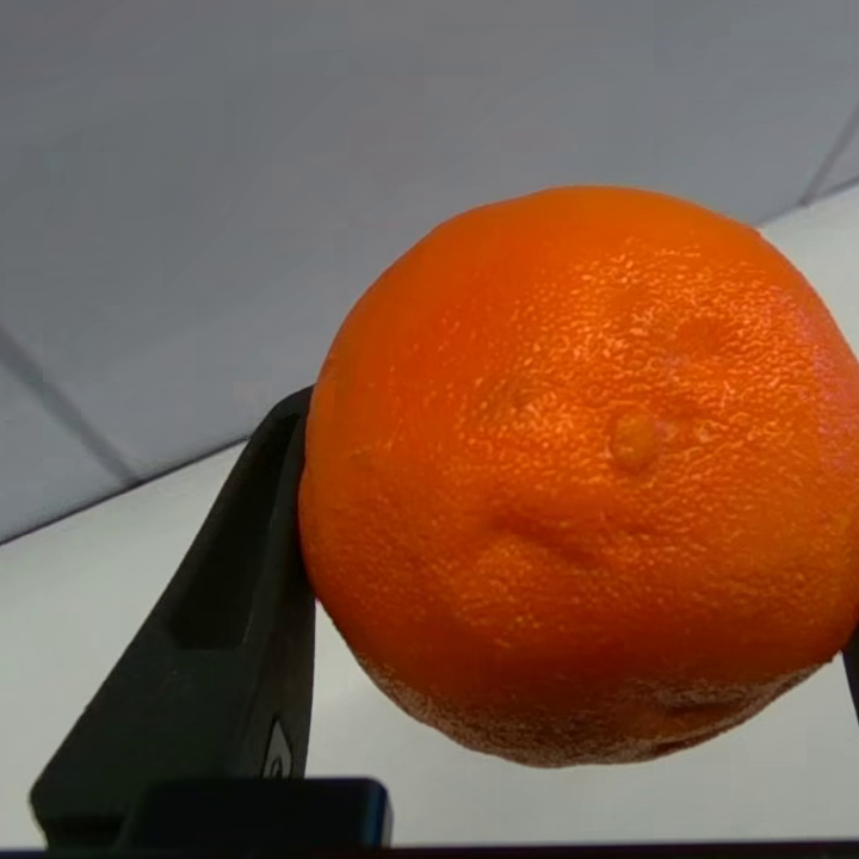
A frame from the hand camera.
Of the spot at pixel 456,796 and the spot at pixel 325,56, the spot at pixel 456,796 is lower.
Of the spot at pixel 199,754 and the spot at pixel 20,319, the spot at pixel 20,319 is lower.
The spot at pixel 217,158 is 17.4 centimetres above the counter.
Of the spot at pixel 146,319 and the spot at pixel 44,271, the spot at pixel 146,319 is lower.
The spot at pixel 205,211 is 15.5 centimetres above the counter.
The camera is 35.1 centimetres above the counter.
